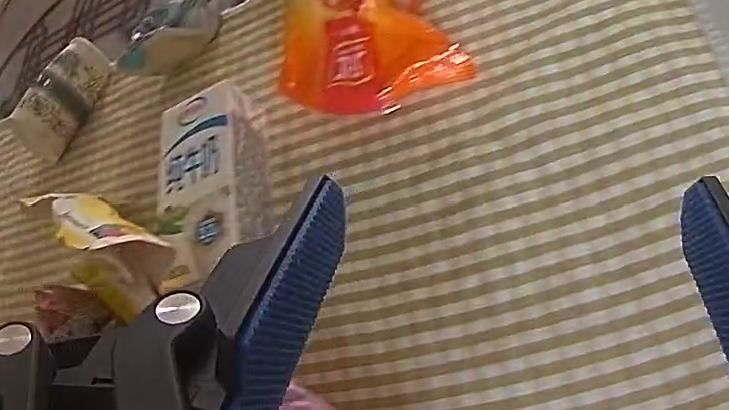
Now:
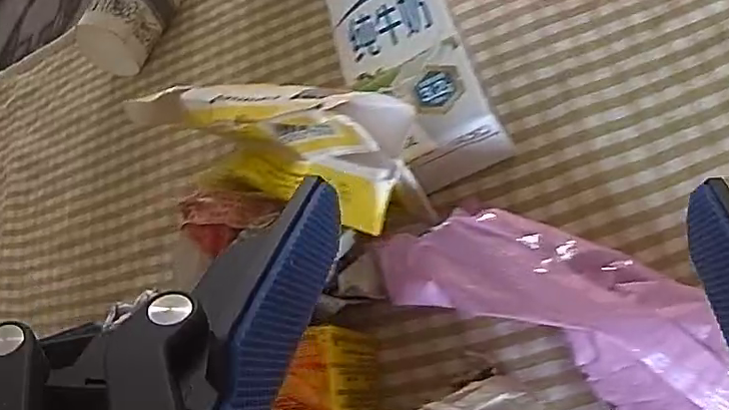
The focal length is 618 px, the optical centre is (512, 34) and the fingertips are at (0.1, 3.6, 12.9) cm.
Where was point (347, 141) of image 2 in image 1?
[115, 271]
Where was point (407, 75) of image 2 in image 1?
[194, 213]
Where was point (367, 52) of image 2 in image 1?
[175, 187]
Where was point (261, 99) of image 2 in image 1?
[80, 225]
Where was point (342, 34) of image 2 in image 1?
[164, 167]
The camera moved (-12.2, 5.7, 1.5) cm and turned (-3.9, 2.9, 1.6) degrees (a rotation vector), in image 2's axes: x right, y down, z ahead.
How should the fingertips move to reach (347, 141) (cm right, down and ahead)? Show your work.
Same point in image 1: (115, 271)
Lens distortion: too large to triangulate
Depth by eye: about 19.4 cm
Right of the camera: about -5.4 cm
Down from the camera: about 3.5 cm
Offset = (right, down, depth) - fingertips = (-5.4, 3.5, 19.4) - (0.1, 3.6, 12.9) = (-5.5, -0.1, 6.5) cm
Between the fingers? no
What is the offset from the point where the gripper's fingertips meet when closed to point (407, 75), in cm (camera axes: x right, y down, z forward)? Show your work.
Same point in image 1: (194, 213)
Lens distortion: too large to triangulate
Depth by eye: about 24.1 cm
Right of the camera = (x - centre x) * depth / focal length = (407 - 512) * 24.1 / 618 = -4.1 cm
Down from the camera = (y - centre y) * depth / focal length = (75 - 34) * 24.1 / 618 = 1.6 cm
Offset = (right, down, depth) - fingertips = (-4.1, 1.6, 24.1) - (0.1, 3.6, 12.9) = (-4.2, -2.0, 11.2) cm
Between the fingers? no
